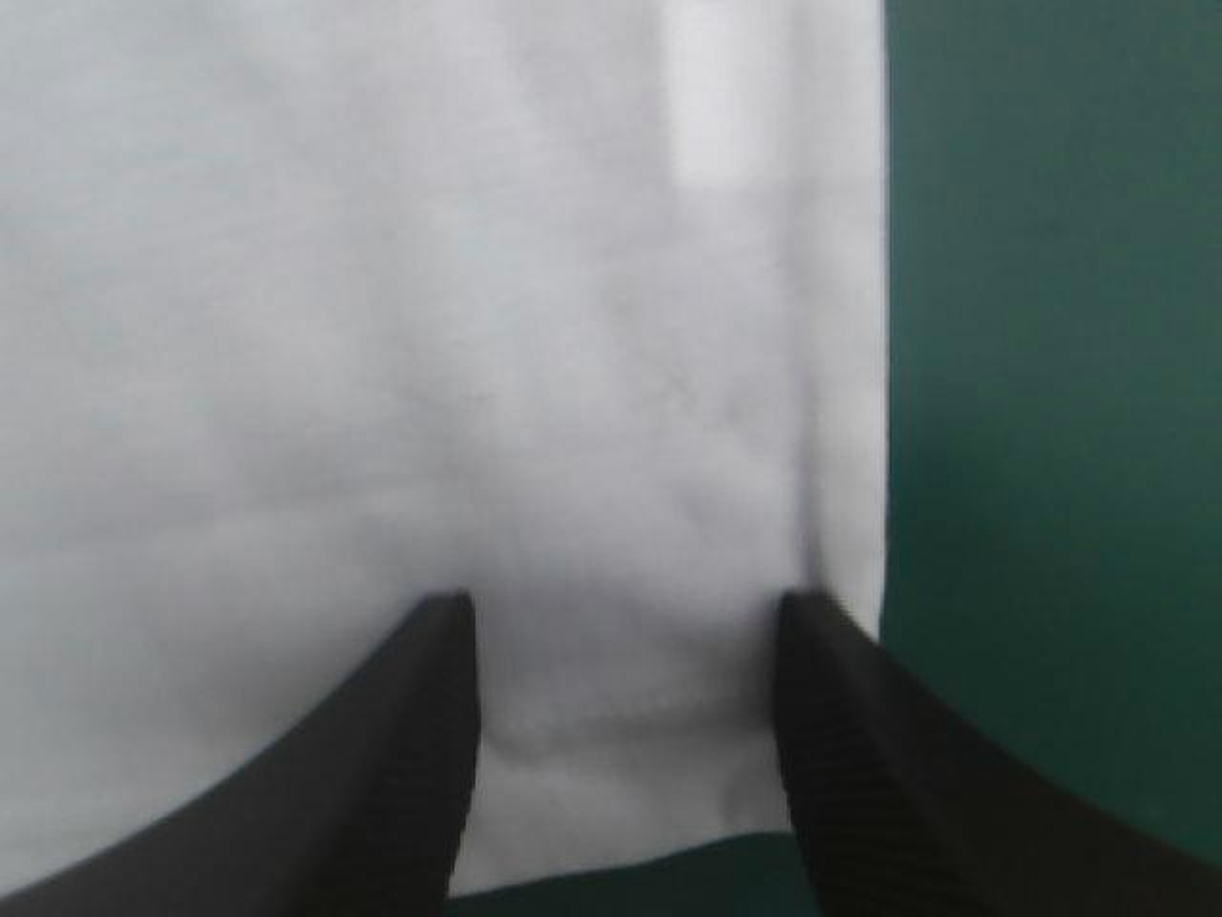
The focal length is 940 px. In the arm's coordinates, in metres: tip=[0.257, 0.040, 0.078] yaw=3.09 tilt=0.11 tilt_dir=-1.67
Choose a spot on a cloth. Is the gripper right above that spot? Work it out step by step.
Cloth: pixel (401, 300)
Where the gripper would land: (619, 662)
Error right in the image: about -0.027 m
Error up in the image: about 0.046 m
Image right, in the arm's axes = (cos(yaw), sin(yaw)) = (cos(3.09), sin(3.09)) = (-0.999, 0.052)
Image up, in the arm's axes = (-sin(yaw), cos(yaw)) = (-0.052, -0.999)
Move = error right * image right + error up * image up = -0.027 * (-0.999, 0.052) + 0.046 * (-0.052, -0.999) = (0.025, -0.047) m
Goal = tip + move = (0.257, 0.040) + (0.025, -0.047) = (0.282, -0.007) m
Length of the move = sqrt(0.025^2 + (-0.047)^2) = 0.053 m
Lined up (within 0.02 m)? 0.053 >= 0.02, so no
